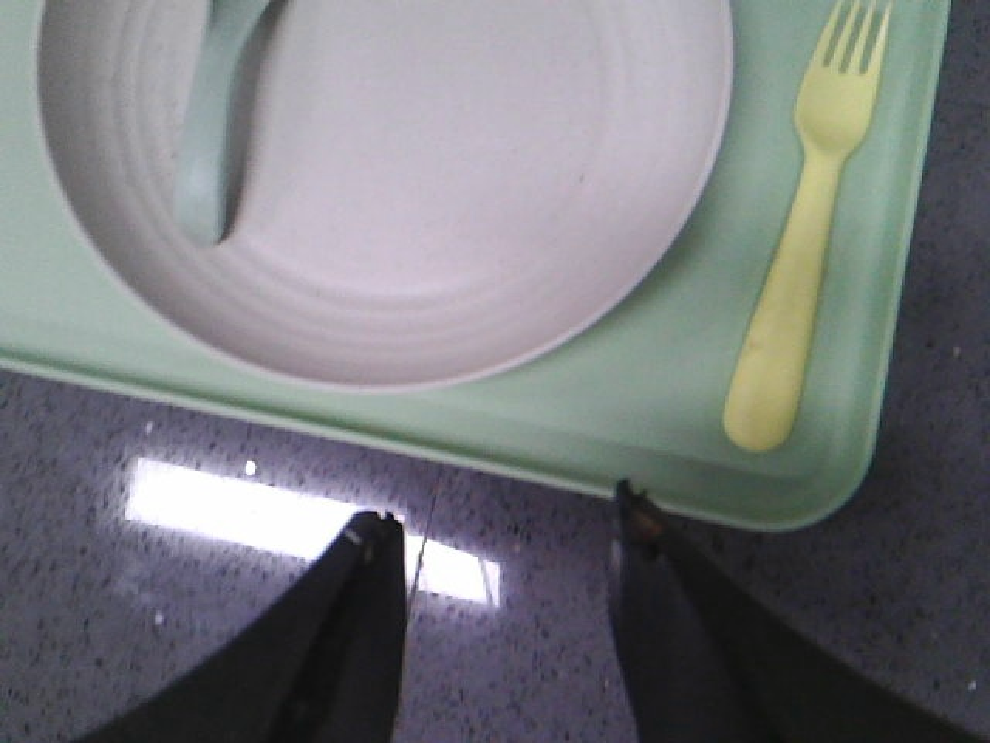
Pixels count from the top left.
**Euclidean distance, fingertips → the rectangular light green tray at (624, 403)? Use cm. Digits only.**
15.2

**what's the forward distance to the large round cream plastic plate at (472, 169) from the fingertips along the gripper's axis
Use cm. Digits only.**
17.8

**What side-to-side motion aligns the claw with the fork at (837, 96)? Use cm.**
11.5 to the right

**Shift needed to aim at the large round cream plastic plate, excluding any forward motion? Use cm.**
1.1 to the left and 3.7 up

